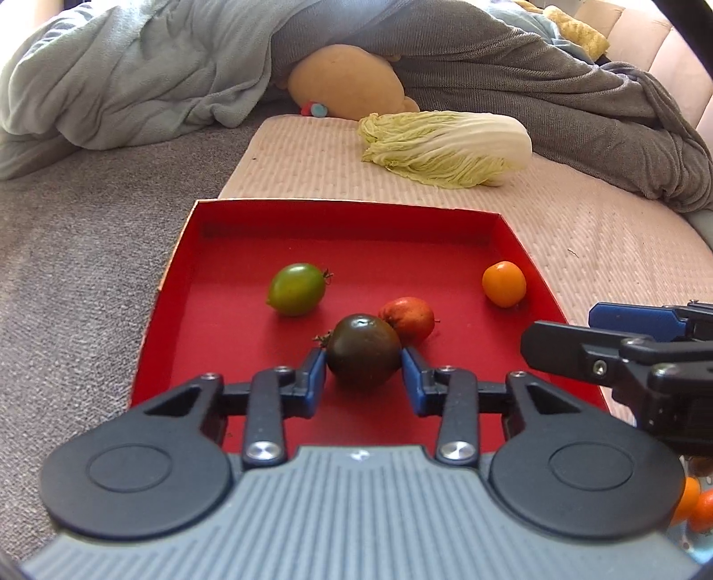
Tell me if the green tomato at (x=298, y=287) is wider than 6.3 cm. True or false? False.
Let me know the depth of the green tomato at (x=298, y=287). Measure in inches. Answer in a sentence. The green tomato at (x=298, y=287) appears at a camera distance of 7.2 in.
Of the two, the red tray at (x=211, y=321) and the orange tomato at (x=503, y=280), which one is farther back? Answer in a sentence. Of the two, the red tray at (x=211, y=321) and the orange tomato at (x=503, y=280), the farther is the orange tomato.
